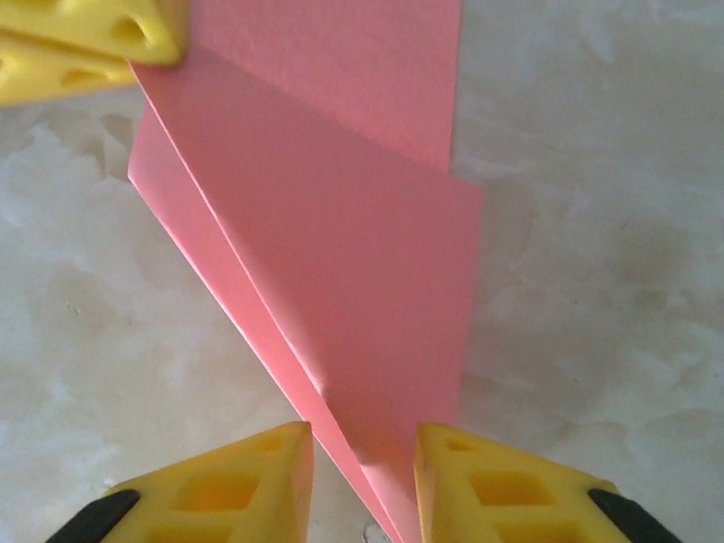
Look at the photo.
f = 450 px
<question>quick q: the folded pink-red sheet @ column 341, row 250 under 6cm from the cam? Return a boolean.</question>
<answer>false</answer>
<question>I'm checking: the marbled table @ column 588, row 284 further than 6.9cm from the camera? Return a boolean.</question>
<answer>true</answer>
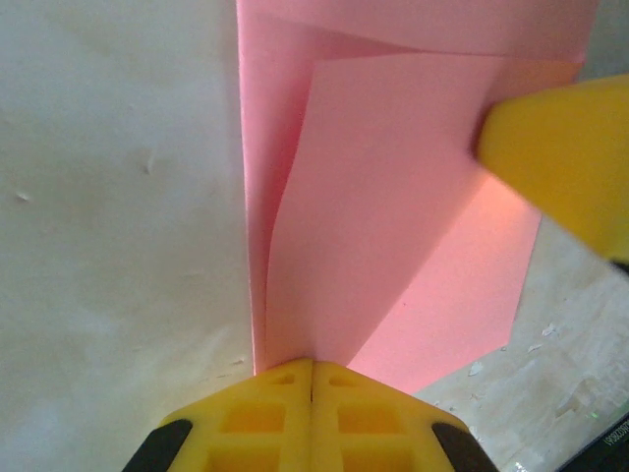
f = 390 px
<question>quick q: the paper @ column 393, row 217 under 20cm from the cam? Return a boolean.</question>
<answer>true</answer>
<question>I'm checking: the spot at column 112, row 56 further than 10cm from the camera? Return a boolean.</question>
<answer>false</answer>
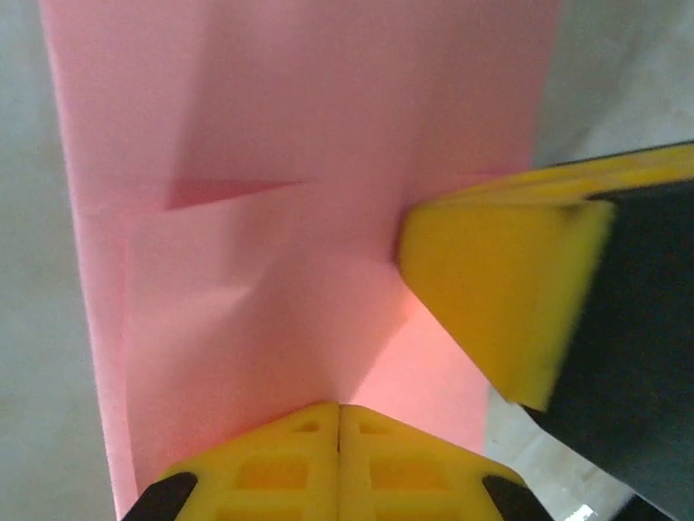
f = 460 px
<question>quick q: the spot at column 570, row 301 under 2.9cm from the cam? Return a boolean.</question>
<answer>false</answer>
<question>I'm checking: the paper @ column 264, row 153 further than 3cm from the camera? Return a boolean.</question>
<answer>true</answer>
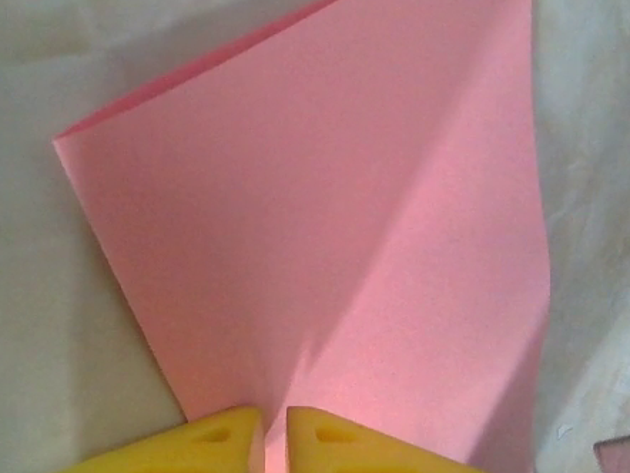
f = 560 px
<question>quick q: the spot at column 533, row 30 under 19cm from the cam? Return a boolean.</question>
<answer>true</answer>
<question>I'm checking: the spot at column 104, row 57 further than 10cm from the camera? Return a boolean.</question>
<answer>false</answer>
